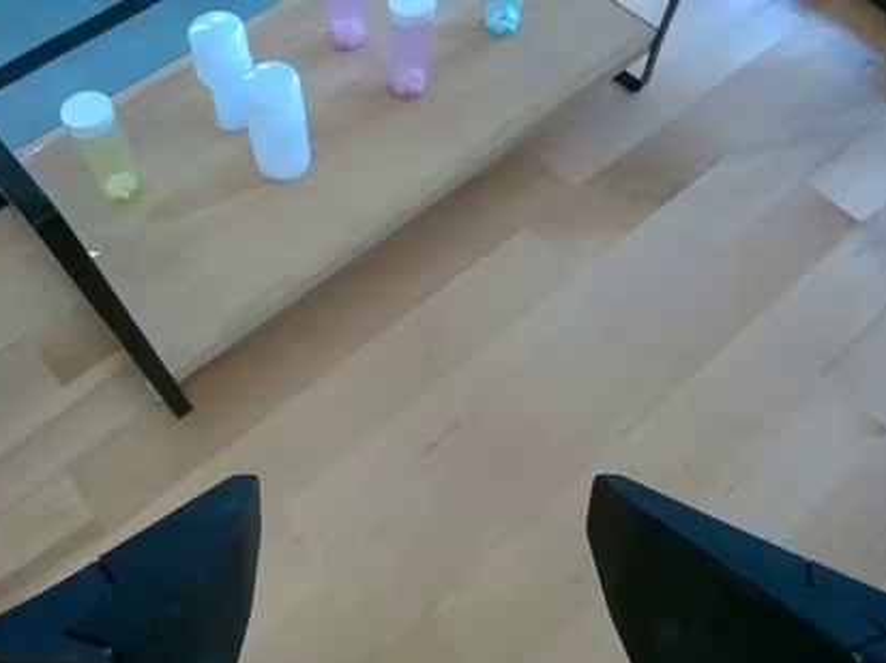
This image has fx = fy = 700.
Input: With col = 1 - int(2 * x / width), which index would the white-capped bottle at (x=277, y=121) get, column 1 or column 0? Return JSON.
Output: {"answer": "column 1"}
Input: If something is placed just right of the white cap at (x=86, y=110) in the picture, is it on the side of the white cap at (x=86, y=110) that faces the white-capped bottle at (x=277, y=121)? Return JSON.
Output: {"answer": "yes"}
Input: Is the white cap at (x=86, y=110) closest to the left or right edge of the photo? Return JSON.
Output: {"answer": "left"}
